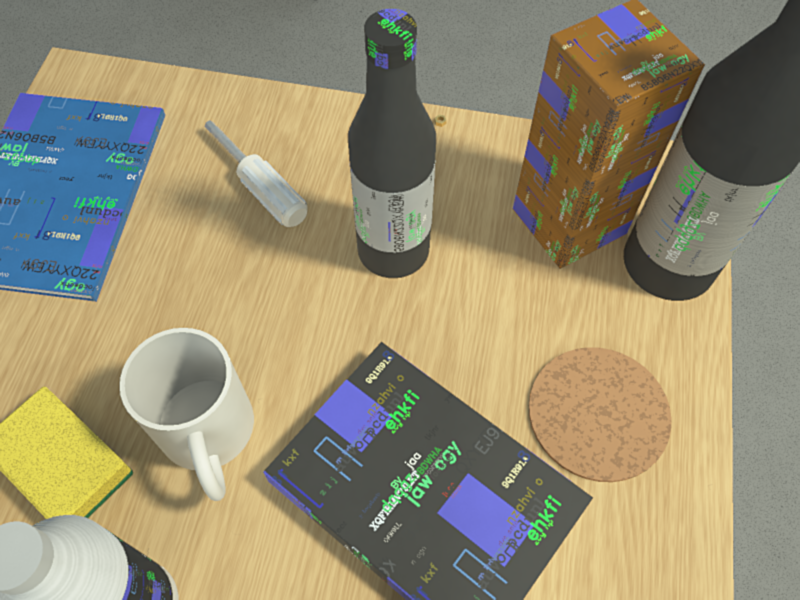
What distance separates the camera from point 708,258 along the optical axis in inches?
22.01

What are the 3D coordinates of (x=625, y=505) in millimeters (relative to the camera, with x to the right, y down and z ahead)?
(157, 143, 538)

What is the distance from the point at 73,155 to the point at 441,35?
1.217 meters

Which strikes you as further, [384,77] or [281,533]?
[281,533]

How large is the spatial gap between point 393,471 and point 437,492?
0.108ft

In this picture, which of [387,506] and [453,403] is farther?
[453,403]

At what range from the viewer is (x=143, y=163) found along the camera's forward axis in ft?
2.208

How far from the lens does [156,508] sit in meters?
0.537

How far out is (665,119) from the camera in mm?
511

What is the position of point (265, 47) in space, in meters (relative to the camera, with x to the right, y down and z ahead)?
(-0.298, -0.560, 1.714)

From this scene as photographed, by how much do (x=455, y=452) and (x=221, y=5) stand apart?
154.0 cm

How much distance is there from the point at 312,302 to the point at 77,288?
0.185m

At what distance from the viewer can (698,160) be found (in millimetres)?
490

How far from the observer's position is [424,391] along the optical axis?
552 millimetres

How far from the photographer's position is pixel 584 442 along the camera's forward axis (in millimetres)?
556

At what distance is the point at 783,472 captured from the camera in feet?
4.116

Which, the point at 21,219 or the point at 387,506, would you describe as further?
the point at 21,219
